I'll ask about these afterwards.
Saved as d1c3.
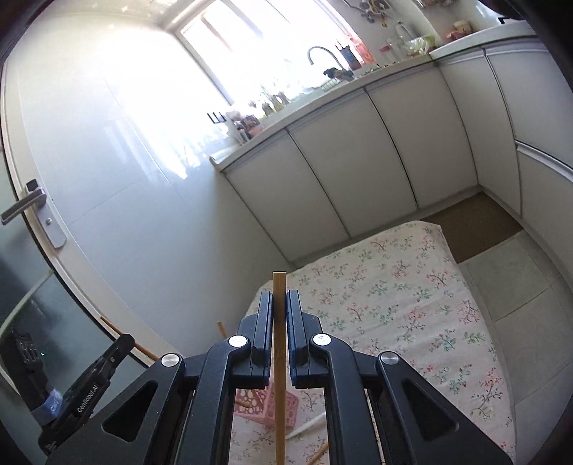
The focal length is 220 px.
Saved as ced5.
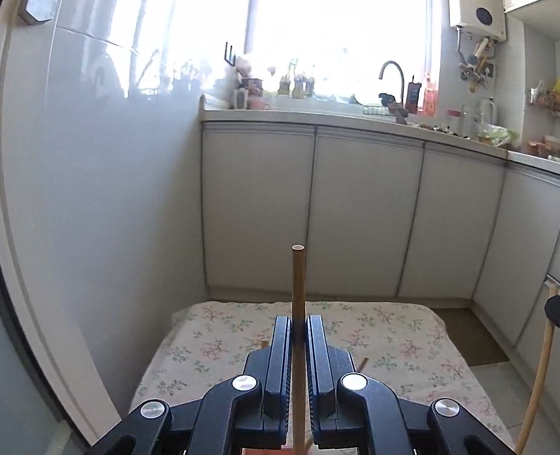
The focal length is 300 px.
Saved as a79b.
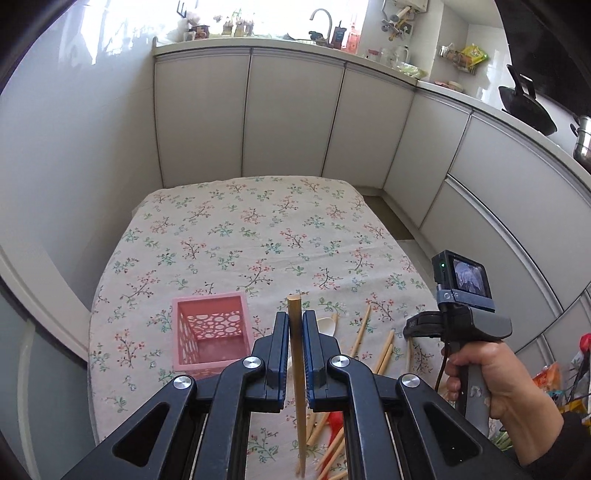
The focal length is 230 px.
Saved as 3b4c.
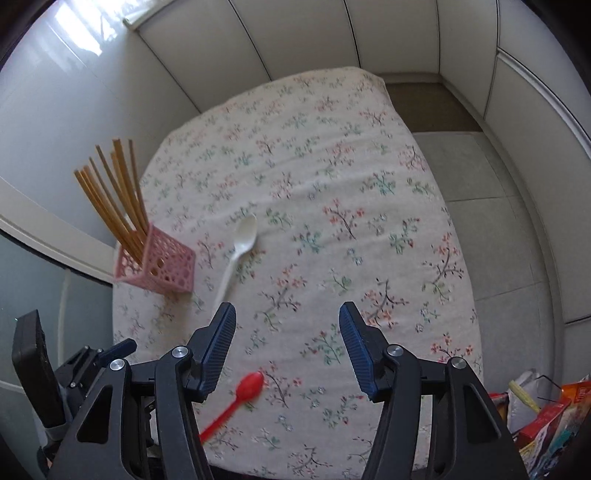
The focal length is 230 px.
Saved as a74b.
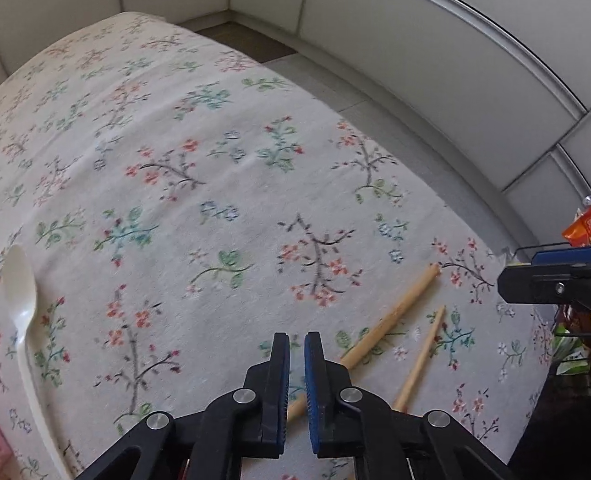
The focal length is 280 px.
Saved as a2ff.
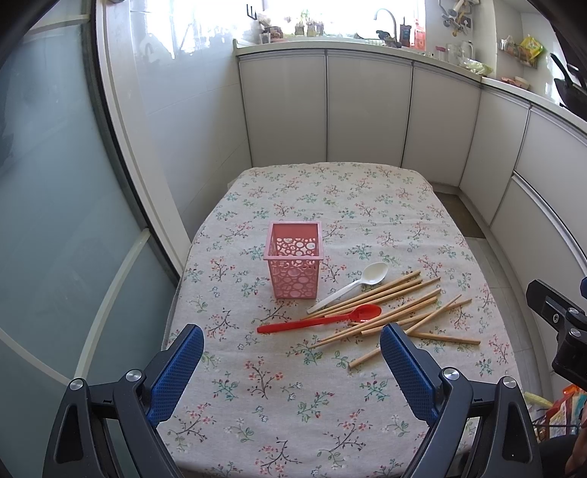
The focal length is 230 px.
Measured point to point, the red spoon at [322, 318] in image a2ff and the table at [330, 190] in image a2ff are 38 cm apart.
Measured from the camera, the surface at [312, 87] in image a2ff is 92 cm away.
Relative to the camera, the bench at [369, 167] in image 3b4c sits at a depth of 30 cm.
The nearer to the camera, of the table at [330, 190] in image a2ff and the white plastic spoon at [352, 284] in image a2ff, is the white plastic spoon.
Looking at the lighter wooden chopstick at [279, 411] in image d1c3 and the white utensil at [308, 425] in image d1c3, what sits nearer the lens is the lighter wooden chopstick.
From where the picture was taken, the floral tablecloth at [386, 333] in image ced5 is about 60 cm away.
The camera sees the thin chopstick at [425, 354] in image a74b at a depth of 14 cm.
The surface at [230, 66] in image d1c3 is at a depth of 129 cm.
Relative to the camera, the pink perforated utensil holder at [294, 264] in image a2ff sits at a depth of 31 cm.
